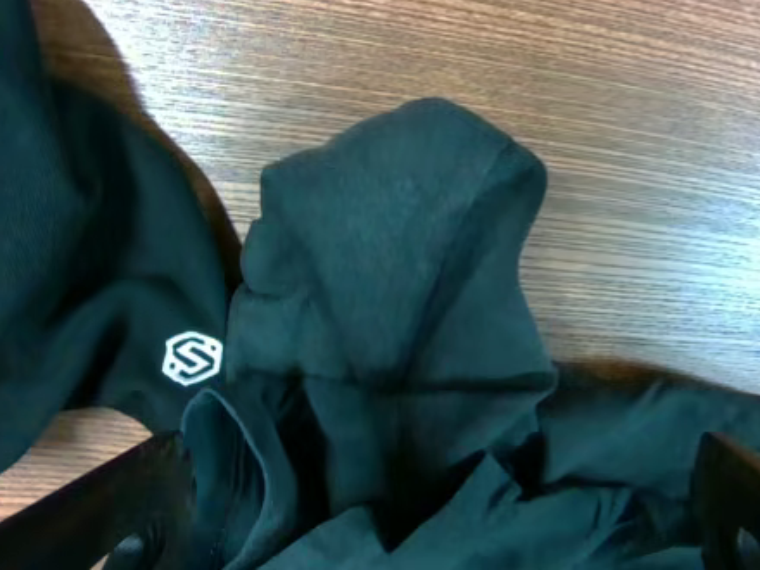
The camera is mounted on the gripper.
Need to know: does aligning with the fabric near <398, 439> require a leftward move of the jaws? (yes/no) Yes
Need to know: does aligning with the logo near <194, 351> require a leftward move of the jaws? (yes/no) Yes
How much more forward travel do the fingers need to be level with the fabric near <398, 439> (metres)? Roughly 0.075 m
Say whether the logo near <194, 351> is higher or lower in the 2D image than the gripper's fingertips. Higher
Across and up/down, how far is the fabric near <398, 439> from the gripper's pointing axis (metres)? 0.016 m to the left, 0.067 m down
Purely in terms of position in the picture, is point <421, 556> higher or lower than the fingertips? Lower
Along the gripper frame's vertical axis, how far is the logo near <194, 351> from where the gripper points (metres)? 0.028 m down
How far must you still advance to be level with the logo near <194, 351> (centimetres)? Roughly 7.1 cm
